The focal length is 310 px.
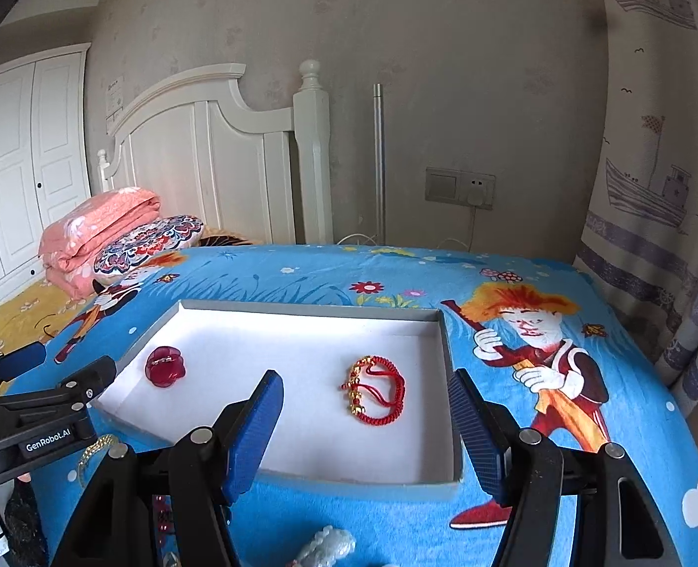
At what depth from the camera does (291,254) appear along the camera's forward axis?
496mm

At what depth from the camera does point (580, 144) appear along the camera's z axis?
526 millimetres

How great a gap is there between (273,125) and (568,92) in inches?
31.14

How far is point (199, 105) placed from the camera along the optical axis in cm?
85.4

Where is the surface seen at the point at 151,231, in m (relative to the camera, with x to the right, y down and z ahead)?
(-0.616, -0.169, 0.800)

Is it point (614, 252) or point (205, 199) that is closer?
point (614, 252)

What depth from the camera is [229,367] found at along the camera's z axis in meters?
0.264

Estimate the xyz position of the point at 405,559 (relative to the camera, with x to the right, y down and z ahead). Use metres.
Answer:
(0.028, 0.152, 0.115)

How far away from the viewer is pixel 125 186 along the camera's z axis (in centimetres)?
124.1

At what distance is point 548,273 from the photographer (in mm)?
413

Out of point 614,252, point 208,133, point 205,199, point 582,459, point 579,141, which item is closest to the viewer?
point 582,459

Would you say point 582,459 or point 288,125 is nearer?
point 582,459

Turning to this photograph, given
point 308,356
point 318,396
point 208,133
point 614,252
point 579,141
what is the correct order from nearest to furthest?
1. point 318,396
2. point 308,356
3. point 614,252
4. point 579,141
5. point 208,133

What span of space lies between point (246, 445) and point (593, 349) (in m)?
0.342

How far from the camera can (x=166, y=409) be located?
0.710 ft

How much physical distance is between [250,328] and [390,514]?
0.228 m

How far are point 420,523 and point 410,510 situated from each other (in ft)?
0.038

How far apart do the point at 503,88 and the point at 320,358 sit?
72.3 centimetres

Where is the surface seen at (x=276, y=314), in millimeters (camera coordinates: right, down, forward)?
(-74, 31, 308)

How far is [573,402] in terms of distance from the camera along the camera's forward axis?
0.196 meters

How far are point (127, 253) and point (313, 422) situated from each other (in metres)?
0.761

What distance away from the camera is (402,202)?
0.792 metres

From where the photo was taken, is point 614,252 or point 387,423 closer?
point 387,423
